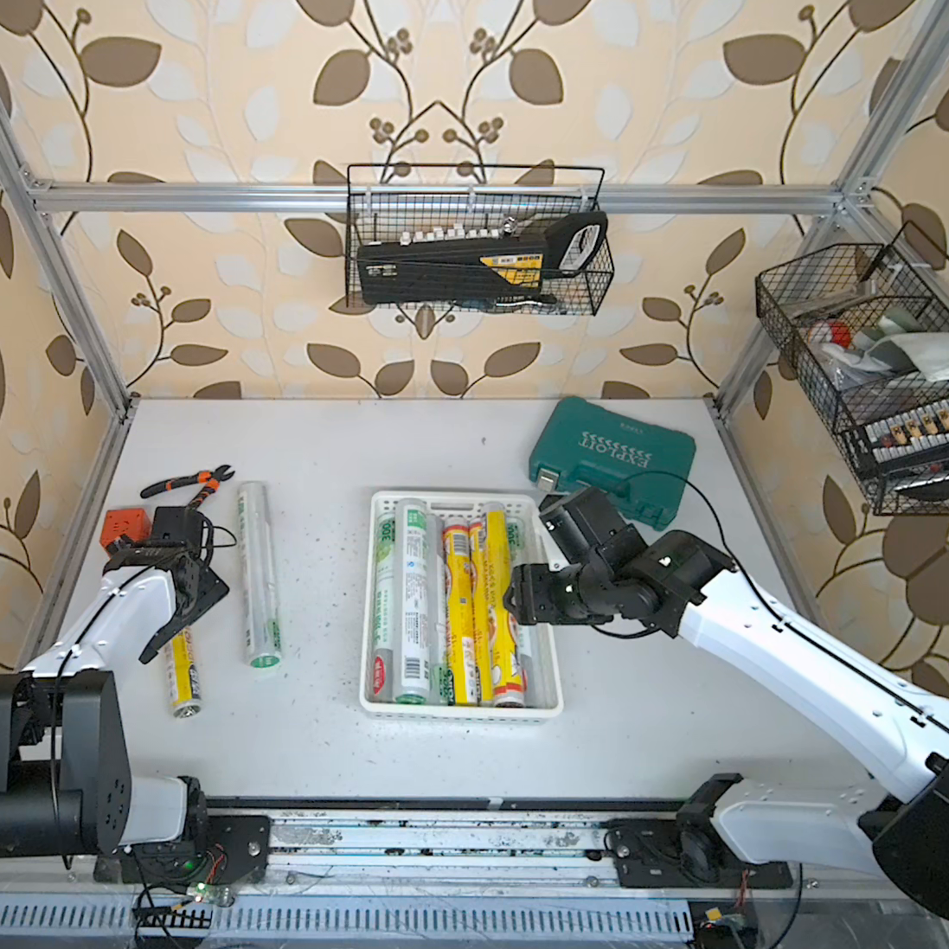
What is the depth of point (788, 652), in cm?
47.7
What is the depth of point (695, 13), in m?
0.770
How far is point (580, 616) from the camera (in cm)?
67.1
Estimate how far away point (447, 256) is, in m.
0.827
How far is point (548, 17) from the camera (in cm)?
77.7
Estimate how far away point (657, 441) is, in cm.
110.6
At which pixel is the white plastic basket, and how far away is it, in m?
(439, 644), 0.876 m
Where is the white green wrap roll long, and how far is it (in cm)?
(413, 649), 83.3 cm
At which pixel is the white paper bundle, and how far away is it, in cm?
(939, 356), 64.4 cm
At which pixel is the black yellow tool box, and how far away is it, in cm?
(516, 258), 82.2 cm
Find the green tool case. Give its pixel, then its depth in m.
(642, 470), 1.067 m
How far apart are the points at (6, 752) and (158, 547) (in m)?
0.303
